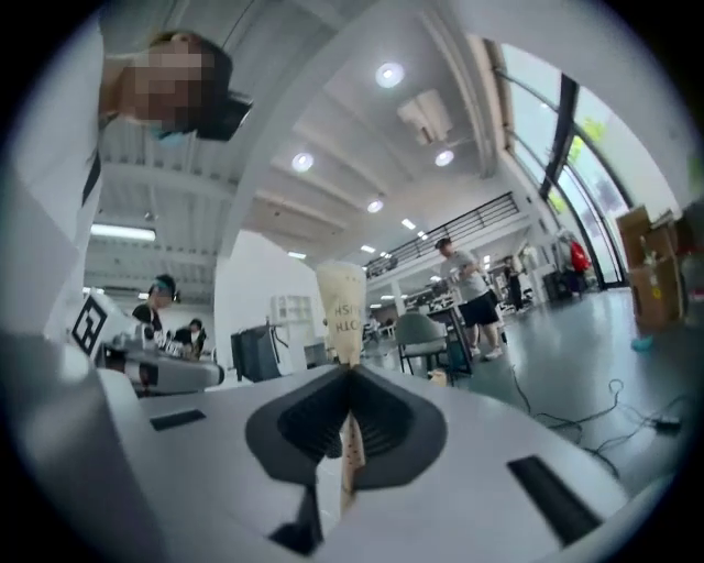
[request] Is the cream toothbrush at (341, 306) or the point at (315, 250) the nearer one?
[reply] The cream toothbrush at (341, 306), by the look of it.
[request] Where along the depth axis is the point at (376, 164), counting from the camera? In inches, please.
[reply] I'd estimate 212.8 in.
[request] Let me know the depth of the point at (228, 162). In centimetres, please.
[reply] Looks like 132.4 cm.
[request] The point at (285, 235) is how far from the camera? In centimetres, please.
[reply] Maybe 827.1 cm.
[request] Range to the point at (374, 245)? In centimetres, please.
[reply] Roughly 902.1 cm from the viewpoint.
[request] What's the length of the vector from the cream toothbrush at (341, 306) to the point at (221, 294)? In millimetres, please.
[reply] Estimated: 3378 mm.
